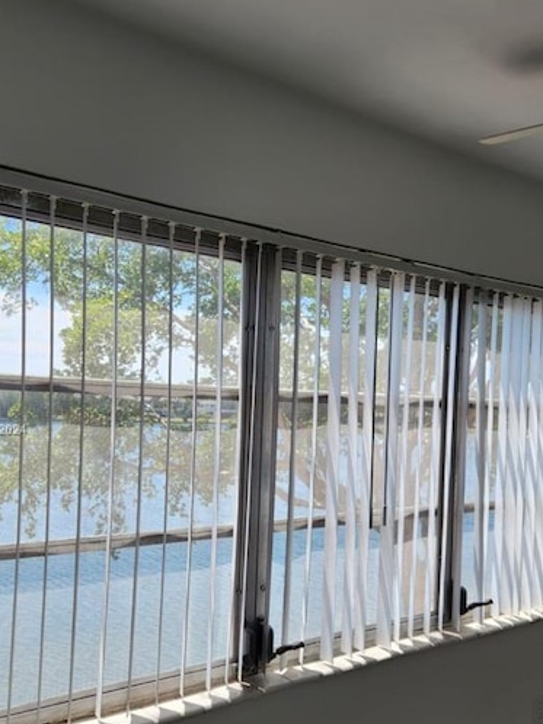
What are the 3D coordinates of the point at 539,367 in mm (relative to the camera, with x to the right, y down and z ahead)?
(1052, 25, 3247)

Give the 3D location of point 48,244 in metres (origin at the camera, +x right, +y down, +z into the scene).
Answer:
(-0.50, -0.26, 1.92)

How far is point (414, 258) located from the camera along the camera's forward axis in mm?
2738

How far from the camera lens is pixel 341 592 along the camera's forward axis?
2.53 meters

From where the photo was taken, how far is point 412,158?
9.04 ft

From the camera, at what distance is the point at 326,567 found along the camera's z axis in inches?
97.1

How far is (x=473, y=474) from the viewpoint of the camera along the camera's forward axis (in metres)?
2.98

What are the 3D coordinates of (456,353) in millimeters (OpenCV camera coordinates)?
(648, -28, 2912)

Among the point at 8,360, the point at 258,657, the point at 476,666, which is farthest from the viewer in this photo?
the point at 476,666

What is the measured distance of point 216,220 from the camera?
2205 millimetres

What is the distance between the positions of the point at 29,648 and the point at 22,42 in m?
1.33

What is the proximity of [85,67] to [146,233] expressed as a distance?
0.39 metres

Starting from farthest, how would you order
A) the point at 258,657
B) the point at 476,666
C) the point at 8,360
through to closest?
1. the point at 476,666
2. the point at 258,657
3. the point at 8,360

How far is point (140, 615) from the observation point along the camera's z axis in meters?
2.05

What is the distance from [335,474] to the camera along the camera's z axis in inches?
98.1

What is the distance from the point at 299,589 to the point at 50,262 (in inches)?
46.0

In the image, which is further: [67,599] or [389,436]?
[389,436]

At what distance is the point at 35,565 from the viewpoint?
6.12ft

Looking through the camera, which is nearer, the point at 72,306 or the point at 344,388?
the point at 72,306

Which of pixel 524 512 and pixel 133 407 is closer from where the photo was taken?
pixel 133 407

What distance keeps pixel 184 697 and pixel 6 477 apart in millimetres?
784

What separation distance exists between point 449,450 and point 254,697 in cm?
112

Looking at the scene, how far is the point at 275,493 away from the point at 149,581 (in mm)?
461
